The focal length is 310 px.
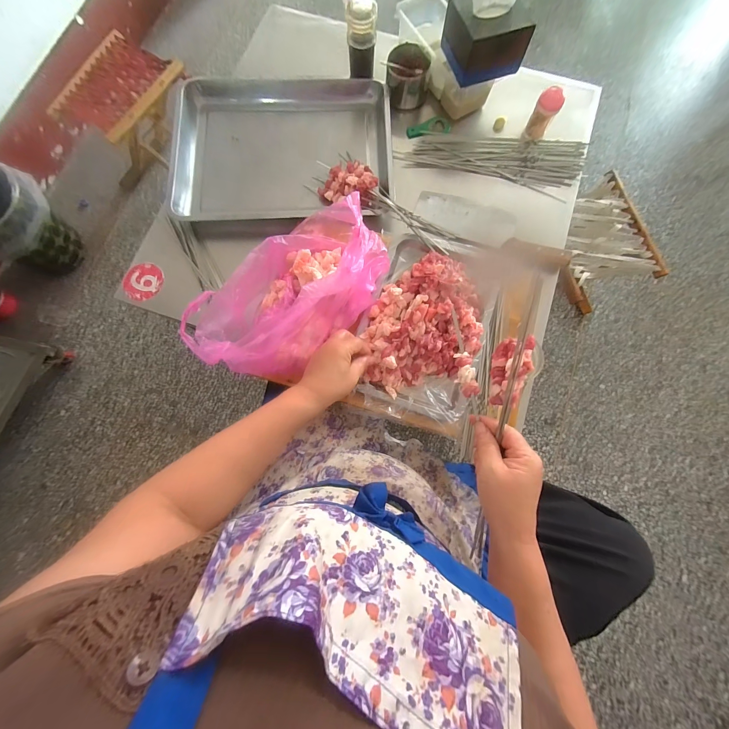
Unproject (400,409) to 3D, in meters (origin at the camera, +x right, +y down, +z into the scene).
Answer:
(0.058, 0.072, 0.493)

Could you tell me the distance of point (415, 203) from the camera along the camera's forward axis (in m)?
0.625

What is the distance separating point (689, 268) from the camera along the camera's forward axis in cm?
107.5

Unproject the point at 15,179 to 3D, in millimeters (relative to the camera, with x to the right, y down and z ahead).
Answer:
(-972, -515, 859)

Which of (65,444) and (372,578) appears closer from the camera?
(372,578)

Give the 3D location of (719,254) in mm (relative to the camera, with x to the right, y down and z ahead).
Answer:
(1243, -385, 1079)

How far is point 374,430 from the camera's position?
1.804 ft

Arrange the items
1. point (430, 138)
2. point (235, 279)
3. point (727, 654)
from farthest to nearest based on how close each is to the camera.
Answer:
point (727, 654)
point (430, 138)
point (235, 279)

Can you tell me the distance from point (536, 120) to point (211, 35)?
145.9cm

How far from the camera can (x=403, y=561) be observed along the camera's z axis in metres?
0.226

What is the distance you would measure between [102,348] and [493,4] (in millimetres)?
1334

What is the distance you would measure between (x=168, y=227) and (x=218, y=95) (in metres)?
0.318

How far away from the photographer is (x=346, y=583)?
0.197 m

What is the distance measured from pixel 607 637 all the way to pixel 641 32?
2.302 metres

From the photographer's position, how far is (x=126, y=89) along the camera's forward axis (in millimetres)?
917

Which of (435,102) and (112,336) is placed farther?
(112,336)

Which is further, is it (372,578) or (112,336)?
(112,336)

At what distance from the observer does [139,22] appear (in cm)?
128.1

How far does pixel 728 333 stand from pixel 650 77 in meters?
1.105

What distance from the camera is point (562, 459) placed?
0.960 meters

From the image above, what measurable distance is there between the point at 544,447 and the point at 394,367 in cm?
74.3

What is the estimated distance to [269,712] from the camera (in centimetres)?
14.7

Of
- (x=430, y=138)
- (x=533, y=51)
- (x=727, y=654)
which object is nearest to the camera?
(x=430, y=138)
